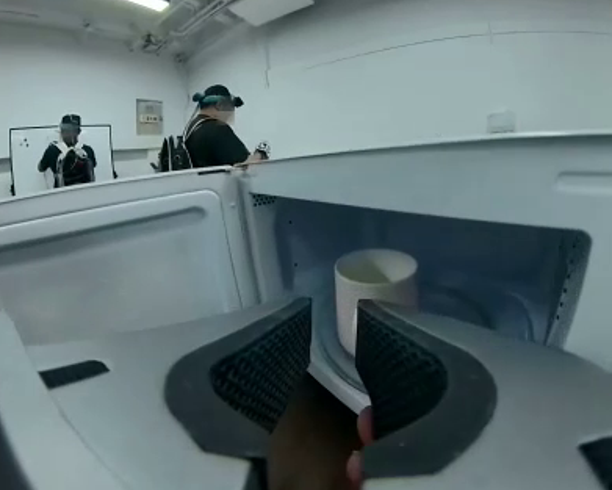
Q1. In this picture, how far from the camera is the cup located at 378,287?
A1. 19.8 cm, roughly.

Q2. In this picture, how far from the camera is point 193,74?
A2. 316.6 cm, roughly.

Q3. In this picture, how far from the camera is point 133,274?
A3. 23.0 cm, roughly.

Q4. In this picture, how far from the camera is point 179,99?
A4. 326.6 cm, roughly.

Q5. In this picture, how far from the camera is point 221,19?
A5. 224.8 cm, roughly.

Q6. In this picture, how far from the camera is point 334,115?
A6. 231.0 cm, roughly.

